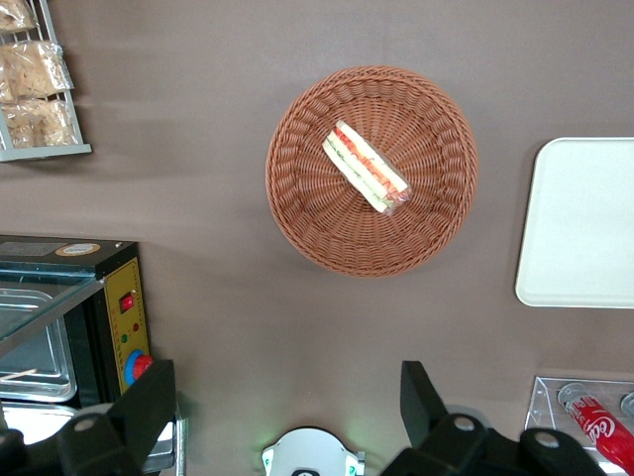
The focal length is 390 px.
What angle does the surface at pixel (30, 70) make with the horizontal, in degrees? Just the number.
6
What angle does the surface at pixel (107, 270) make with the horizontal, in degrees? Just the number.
89
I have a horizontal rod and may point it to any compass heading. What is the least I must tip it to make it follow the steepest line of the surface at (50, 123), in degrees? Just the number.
7
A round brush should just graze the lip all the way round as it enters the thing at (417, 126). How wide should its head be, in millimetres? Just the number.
275
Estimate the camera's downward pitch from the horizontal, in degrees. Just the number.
73
